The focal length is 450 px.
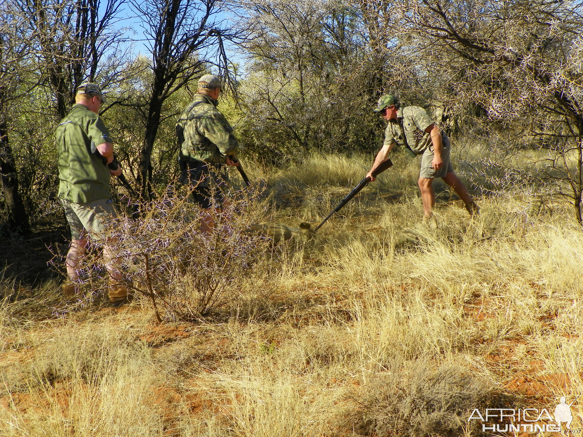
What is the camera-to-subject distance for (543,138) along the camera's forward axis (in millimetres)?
5371

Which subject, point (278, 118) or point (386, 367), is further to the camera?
point (278, 118)

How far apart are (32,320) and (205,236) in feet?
5.34

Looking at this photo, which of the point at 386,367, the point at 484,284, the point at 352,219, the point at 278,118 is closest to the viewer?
the point at 386,367

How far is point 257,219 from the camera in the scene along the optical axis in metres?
3.75

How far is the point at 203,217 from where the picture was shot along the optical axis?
3.54m

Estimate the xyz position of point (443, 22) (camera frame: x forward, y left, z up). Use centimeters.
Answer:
(520, -176, 226)

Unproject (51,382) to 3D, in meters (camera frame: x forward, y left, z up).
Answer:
(2.88, 1.54, -1.05)

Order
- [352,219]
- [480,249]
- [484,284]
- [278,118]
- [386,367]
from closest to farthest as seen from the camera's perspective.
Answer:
[386,367] → [484,284] → [480,249] → [352,219] → [278,118]

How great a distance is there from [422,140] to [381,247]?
1477 millimetres

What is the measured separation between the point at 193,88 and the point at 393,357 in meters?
5.80

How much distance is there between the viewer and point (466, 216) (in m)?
5.97

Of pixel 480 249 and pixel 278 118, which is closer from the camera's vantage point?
pixel 480 249

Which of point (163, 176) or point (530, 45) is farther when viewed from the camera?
point (163, 176)

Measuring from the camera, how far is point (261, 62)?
35.5 feet

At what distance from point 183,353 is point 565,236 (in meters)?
3.78

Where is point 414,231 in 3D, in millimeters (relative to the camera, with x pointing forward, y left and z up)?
(5254, -1436, -148)

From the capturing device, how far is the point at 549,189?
5.29m

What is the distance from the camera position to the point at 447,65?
5.71 metres

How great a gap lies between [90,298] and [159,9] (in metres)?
4.02

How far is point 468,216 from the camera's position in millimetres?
5918

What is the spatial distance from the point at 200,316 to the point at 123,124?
166 inches

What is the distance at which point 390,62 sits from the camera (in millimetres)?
6363
